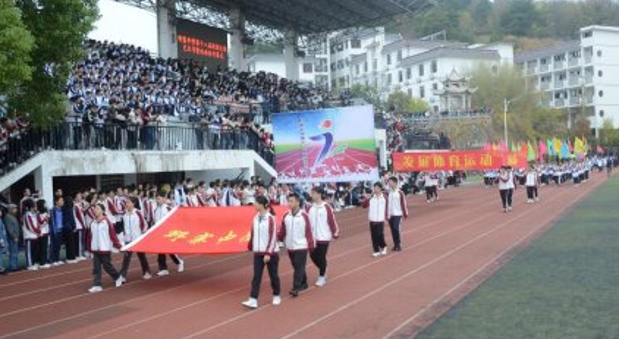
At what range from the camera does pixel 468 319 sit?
911cm

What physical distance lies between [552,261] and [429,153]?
20393mm

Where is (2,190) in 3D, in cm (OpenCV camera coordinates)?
(-753, 50, 1713)

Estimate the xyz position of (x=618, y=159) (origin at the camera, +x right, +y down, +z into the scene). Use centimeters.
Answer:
(3125, -104, 6961)

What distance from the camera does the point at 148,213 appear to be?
17.9 metres

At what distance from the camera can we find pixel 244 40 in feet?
142

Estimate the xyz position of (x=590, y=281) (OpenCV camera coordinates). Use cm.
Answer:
(457, 181, 1126)

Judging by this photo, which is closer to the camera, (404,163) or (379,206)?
(379,206)

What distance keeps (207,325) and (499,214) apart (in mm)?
16590

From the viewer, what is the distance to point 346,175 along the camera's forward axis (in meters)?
17.2

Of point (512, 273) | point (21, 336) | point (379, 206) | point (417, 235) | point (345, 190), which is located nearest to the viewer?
point (21, 336)

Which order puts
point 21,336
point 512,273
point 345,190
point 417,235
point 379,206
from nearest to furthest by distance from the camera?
point 21,336, point 512,273, point 379,206, point 417,235, point 345,190

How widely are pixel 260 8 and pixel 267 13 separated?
5.45 ft

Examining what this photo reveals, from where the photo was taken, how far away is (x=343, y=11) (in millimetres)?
44238

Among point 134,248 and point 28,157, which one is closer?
point 134,248

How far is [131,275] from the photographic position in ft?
48.0

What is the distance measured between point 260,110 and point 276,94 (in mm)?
5766

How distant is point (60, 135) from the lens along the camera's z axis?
19.0 meters

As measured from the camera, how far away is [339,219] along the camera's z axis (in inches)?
1005

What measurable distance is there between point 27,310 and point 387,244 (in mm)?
9036

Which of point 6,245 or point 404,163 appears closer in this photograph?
point 6,245

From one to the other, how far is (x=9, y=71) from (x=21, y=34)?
2.33 ft

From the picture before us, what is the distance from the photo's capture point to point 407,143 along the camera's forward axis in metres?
45.2
